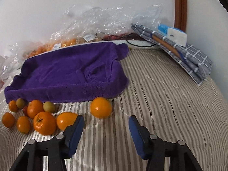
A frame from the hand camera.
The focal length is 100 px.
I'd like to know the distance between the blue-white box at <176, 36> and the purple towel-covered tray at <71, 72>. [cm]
38.3 centimetres.
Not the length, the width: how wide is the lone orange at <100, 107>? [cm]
3.4 centimetres.
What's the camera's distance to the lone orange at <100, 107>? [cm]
15.1 centimetres.
